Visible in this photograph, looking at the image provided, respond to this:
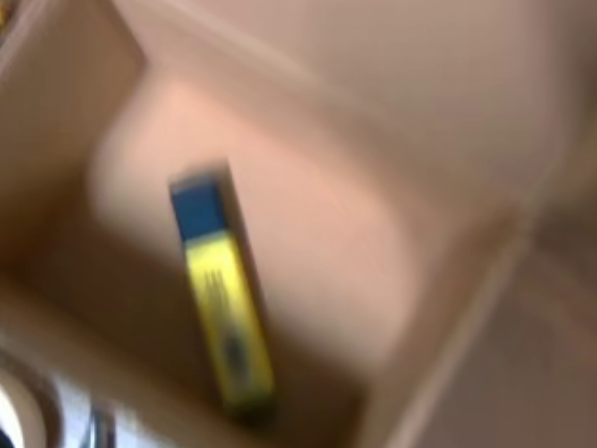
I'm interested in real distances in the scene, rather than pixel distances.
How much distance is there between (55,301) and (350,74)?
0.190 m

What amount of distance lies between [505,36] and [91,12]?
0.159 m

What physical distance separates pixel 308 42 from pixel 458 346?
116mm

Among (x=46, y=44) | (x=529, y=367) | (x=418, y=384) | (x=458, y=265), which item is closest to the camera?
(x=418, y=384)

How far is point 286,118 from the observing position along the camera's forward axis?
261 millimetres

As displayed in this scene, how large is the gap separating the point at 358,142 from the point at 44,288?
17.5cm

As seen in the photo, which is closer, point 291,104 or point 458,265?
point 291,104

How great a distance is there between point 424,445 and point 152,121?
0.212 meters

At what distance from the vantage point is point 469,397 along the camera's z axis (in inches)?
11.72

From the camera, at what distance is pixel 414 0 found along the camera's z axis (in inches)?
8.65

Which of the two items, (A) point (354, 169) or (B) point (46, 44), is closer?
(B) point (46, 44)

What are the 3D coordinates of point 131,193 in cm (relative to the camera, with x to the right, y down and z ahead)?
(-8.5, -1.5, 31.4)

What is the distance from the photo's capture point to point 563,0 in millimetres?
223

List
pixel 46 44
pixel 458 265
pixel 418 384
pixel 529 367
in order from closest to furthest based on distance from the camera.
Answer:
pixel 418 384 → pixel 46 44 → pixel 458 265 → pixel 529 367

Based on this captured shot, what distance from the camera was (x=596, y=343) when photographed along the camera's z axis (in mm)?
300

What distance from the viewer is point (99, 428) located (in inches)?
11.79

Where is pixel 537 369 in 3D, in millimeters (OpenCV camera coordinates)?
(119, 72, 299)

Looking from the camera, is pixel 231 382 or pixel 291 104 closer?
pixel 291 104

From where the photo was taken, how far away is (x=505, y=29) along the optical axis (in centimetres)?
21.9

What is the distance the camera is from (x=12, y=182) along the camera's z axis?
261 millimetres

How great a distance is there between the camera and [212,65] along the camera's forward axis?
0.247 m

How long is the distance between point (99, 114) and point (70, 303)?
9.4 centimetres

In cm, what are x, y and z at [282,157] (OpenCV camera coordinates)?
(-0.8, -3.3, 31.5)
